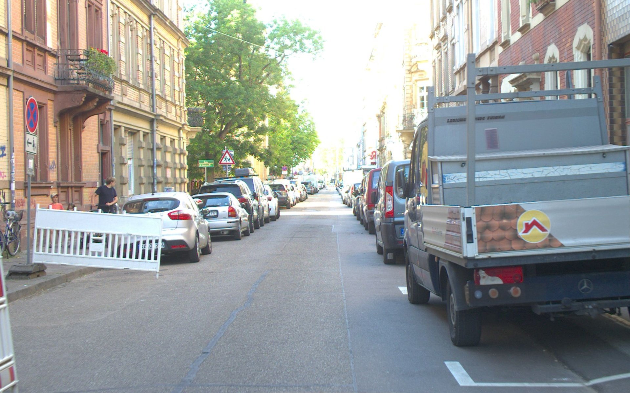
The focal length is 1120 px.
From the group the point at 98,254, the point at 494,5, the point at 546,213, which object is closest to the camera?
the point at 546,213

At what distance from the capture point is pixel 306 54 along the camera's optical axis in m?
63.3

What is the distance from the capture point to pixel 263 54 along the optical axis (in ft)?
216

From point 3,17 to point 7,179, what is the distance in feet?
11.3

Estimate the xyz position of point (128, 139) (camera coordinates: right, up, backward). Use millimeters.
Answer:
(-6273, 1795, -38272)

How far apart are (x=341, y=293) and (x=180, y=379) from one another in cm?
667

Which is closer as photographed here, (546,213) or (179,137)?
(546,213)

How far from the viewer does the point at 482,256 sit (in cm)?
887

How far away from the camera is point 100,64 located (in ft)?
96.2

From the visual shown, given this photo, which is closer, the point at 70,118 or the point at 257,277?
the point at 257,277

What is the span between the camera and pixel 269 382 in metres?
8.37

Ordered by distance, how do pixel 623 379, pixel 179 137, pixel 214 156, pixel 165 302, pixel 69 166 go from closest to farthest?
1. pixel 623 379
2. pixel 165 302
3. pixel 69 166
4. pixel 179 137
5. pixel 214 156

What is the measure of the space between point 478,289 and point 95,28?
82.9 ft

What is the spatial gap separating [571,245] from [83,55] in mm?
21956

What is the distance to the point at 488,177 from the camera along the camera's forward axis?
428 inches

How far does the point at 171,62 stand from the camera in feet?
156

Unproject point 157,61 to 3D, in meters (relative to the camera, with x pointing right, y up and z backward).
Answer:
(-6.07, 5.10, -43.94)

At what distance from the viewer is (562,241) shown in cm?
890

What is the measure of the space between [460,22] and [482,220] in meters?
37.2

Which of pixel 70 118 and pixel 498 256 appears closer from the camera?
pixel 498 256

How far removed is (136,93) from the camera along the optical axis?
38743mm

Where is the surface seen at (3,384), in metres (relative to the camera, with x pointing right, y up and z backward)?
(-2.07, -1.28, -7.54)

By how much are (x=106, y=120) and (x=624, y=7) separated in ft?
61.6
